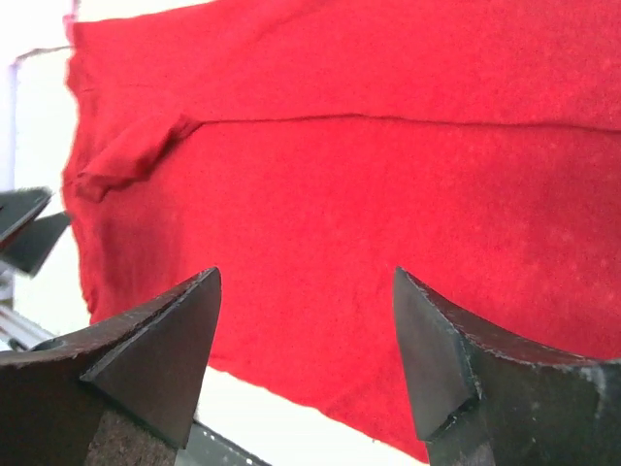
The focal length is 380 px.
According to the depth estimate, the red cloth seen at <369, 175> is 30cm from the camera.
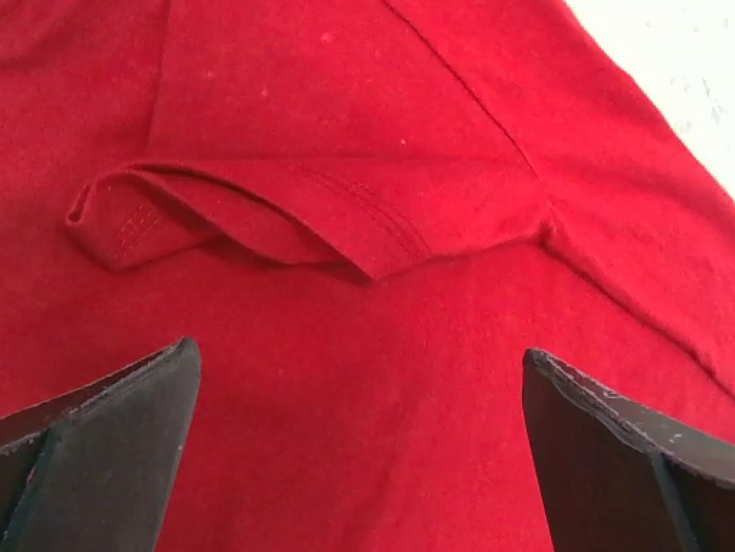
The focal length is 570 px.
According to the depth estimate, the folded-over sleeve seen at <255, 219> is 19cm from the camera.
